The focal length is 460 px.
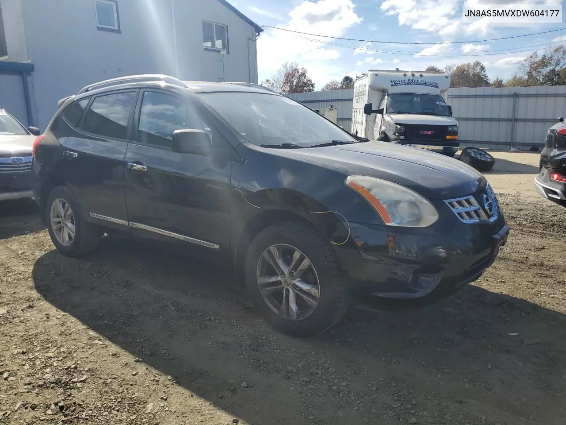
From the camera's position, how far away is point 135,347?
124 inches

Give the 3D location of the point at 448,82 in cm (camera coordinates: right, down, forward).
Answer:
(503, -396, 1390)

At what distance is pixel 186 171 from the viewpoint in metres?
3.60

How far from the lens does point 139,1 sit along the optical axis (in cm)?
1666

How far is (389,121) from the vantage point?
41.0ft

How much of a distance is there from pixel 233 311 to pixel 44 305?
5.29 ft

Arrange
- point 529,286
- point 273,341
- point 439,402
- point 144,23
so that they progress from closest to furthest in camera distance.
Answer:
point 439,402
point 273,341
point 529,286
point 144,23

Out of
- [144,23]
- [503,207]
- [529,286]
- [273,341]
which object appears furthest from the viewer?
[144,23]

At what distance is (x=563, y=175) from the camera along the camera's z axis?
16.6 ft

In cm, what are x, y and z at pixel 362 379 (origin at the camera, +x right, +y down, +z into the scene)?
(48, 101, 278)

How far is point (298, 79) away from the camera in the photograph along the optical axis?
49719 mm

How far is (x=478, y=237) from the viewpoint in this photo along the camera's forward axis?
2.92 m

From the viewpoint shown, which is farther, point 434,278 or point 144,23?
point 144,23

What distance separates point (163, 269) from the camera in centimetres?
462

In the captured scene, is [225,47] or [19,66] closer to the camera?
[19,66]

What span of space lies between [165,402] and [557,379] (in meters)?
2.31

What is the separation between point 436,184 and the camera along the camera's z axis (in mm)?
3004

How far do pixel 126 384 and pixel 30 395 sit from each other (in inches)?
20.9

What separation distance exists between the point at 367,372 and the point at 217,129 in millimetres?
2049

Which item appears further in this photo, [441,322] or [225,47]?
[225,47]

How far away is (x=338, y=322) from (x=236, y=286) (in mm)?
1222

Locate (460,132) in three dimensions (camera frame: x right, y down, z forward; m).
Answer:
(8.21, -3.69, 21.16)

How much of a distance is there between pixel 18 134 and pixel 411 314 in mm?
7776
